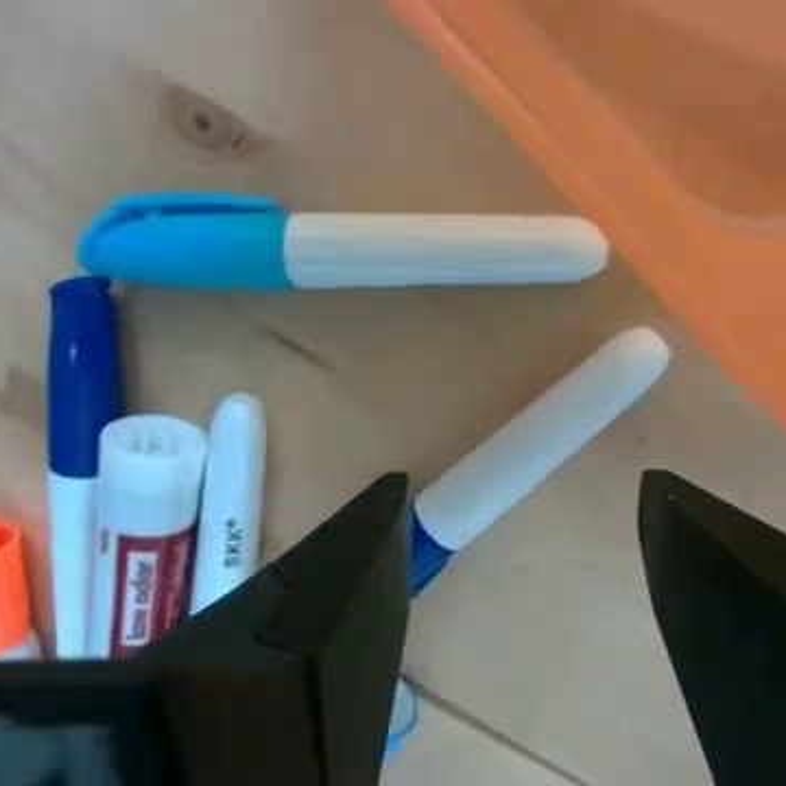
Query: If the camera turned away from the white marker seen at [531, 446] by mistake, from which edge of the view would the white marker seen at [531, 446] leave, right or left?
[A] right
[B] left
Result: [A]
Query: Reading the scene right to left like a line of text, which comes first, the blue cap seen at [197, 245] or the white marker seen at [531, 446]?
[A] the blue cap
[B] the white marker
Result: [B]
Query: Reading the image from its top edge downward, does the blue cap seen at [197, 245] come before the white marker seen at [531, 446]?
[A] yes
[B] no
Result: [A]
